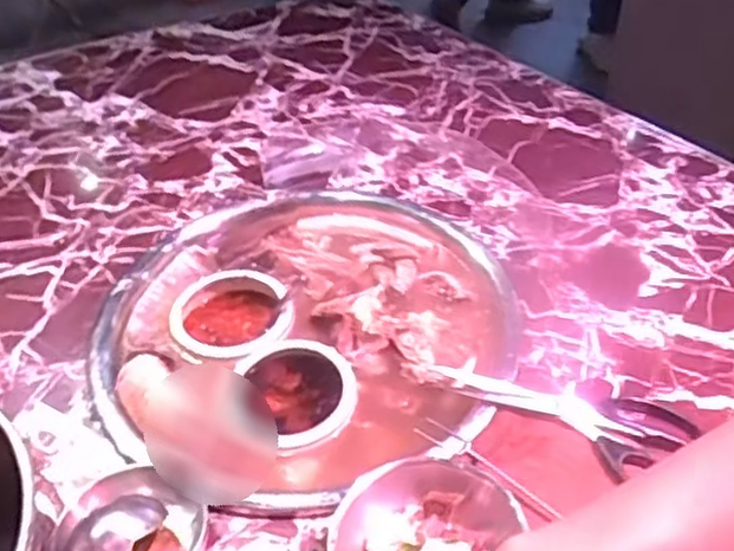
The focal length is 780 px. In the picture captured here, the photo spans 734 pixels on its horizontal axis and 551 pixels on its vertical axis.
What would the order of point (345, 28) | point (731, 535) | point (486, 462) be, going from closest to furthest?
1. point (731, 535)
2. point (486, 462)
3. point (345, 28)

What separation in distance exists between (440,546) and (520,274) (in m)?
0.384

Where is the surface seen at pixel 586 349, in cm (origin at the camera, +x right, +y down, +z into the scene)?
(22.8, 7.7, 79.4)

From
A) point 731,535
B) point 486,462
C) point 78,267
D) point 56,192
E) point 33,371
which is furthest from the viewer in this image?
point 56,192

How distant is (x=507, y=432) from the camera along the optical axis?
71.7 centimetres

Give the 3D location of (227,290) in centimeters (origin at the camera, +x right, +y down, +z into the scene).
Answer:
(-16.0, 1.7, 90.5)

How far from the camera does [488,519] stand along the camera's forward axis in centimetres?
64.4

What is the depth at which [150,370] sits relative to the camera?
2.489ft

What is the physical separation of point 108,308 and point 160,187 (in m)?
0.226

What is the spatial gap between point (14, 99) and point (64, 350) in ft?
1.795

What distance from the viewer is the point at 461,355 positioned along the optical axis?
812 mm

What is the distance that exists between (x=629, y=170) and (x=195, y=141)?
59.8 centimetres

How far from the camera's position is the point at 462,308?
85.7 cm

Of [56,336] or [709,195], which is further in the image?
[709,195]

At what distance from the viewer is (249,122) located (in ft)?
3.724

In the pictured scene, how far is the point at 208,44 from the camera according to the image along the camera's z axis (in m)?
1.299

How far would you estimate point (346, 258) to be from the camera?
906mm

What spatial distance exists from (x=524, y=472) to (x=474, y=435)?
5.6cm

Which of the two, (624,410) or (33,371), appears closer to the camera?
(624,410)

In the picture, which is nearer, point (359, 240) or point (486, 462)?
point (486, 462)

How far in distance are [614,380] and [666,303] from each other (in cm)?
13.7

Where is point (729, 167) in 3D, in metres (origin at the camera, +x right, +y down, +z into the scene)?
(0.495, -0.148, 1.035)

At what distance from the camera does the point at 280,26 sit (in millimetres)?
1338
